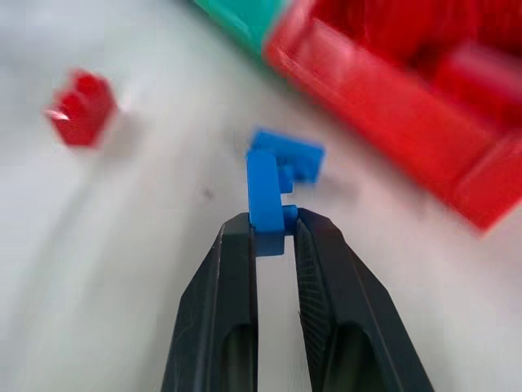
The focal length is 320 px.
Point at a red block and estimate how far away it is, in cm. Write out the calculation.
Pixel: (80, 110)
Edge pixels: (62, 138), (105, 80)
Apparent span = √((105 − 62)² + (138 − 80)²) = 72 px
Actual span ≈ 3.5 cm
Depth = focal length × actual span ÷ apparent span = 320 × 3.5 ÷ 72 = 15.6 cm
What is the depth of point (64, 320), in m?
0.110
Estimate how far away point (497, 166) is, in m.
0.102
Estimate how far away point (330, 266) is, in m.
0.069
